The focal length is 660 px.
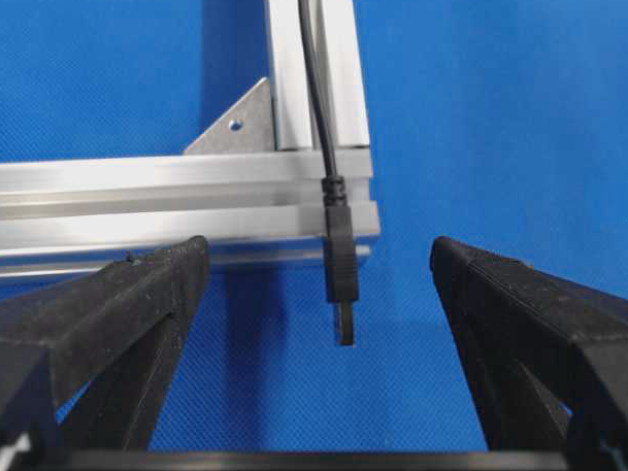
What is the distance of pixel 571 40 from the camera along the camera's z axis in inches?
10.40

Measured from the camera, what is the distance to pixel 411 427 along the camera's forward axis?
203mm

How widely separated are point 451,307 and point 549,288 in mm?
40

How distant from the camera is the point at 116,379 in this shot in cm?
12.4

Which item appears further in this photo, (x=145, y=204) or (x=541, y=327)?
(x=145, y=204)

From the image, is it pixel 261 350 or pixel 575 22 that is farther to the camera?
pixel 575 22

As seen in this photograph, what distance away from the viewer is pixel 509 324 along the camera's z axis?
109 mm

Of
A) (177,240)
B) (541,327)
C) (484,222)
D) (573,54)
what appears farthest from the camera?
(573,54)

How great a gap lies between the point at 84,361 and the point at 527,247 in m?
0.175

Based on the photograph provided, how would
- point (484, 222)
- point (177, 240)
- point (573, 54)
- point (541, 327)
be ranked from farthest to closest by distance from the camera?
point (573, 54) > point (484, 222) > point (177, 240) > point (541, 327)

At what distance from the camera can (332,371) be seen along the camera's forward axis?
20.7 centimetres

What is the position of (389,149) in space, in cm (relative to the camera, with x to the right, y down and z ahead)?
(2.7, -3.1, 23.8)

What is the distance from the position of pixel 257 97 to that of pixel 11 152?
3.41 inches

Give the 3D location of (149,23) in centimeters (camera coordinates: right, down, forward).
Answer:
(-6.3, -8.1, 24.7)

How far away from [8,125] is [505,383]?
0.614 ft

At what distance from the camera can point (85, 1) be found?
248 millimetres

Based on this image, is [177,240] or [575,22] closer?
[177,240]

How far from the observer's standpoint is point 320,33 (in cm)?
22.4

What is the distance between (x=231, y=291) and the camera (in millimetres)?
213

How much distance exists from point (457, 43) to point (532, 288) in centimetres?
17.1

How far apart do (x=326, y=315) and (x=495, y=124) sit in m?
0.099

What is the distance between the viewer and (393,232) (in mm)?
226

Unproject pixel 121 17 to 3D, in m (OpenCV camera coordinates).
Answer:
(-0.073, -0.083, 0.247)
